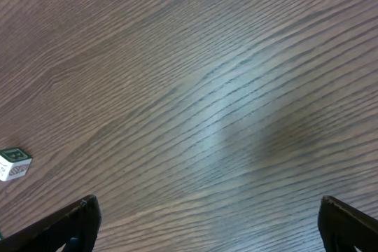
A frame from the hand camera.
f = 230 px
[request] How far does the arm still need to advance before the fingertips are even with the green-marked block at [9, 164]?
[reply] The fingertips would come level with the green-marked block at [9, 164] after a forward move of 0.170 m.
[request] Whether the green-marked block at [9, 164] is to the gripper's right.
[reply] No
